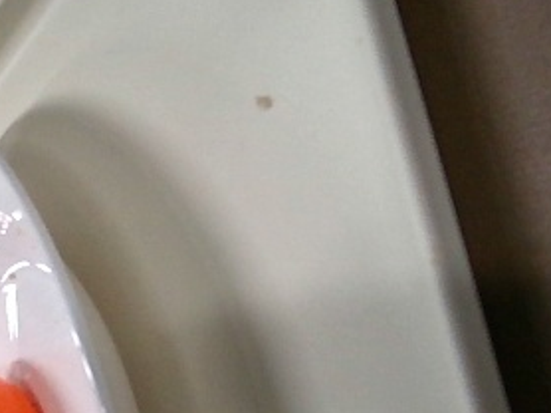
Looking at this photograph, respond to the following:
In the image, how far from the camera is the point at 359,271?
0.470ft

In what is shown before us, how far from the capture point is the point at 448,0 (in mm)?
131

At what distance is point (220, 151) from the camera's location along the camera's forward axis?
0.559 ft

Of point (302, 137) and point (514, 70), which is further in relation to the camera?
point (302, 137)

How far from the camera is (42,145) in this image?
0.773 feet

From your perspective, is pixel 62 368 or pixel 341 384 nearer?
pixel 341 384

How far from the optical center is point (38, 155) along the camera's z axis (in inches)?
9.40

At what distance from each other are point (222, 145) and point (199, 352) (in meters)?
0.050

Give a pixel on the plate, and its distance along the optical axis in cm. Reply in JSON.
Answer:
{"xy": [76, 412], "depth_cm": 21.7}

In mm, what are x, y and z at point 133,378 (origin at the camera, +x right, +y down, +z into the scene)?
(-39, 47, 206)

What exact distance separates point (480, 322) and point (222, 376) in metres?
0.070

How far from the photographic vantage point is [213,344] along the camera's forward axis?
0.179m

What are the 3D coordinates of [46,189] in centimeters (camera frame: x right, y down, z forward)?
(-7.2, -0.6, 23.6)

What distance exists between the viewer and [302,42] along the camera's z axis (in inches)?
5.92

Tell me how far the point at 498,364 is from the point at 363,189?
0.121 feet

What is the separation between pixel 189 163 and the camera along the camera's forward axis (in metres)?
0.179

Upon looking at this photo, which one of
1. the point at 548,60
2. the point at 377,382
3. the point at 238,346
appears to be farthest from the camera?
the point at 238,346

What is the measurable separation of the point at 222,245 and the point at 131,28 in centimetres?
6.1
